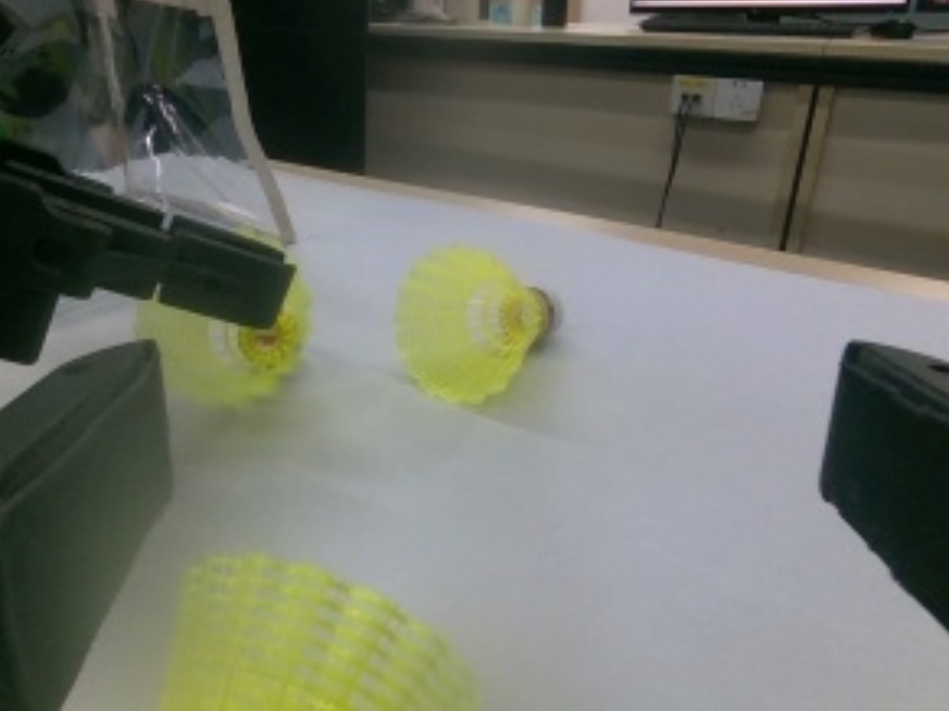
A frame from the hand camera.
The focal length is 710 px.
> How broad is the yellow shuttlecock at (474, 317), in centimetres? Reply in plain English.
6.1 cm
